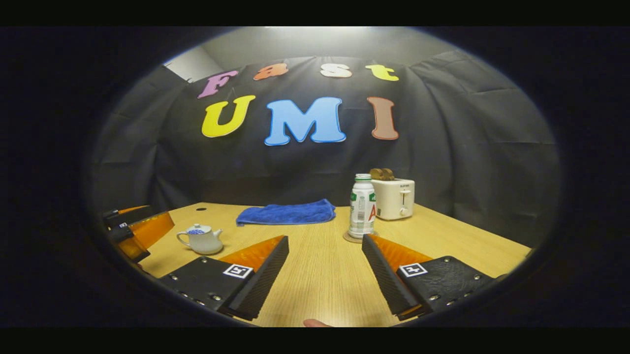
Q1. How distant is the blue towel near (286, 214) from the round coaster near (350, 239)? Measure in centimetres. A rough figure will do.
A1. 25 cm

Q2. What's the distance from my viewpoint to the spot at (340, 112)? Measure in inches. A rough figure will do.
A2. 24 in

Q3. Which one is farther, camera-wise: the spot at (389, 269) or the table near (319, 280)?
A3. the table near (319, 280)

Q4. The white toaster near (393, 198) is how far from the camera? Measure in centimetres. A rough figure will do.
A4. 44 cm

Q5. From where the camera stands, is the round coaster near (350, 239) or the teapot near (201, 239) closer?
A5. the teapot

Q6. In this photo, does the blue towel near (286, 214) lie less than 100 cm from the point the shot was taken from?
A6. yes

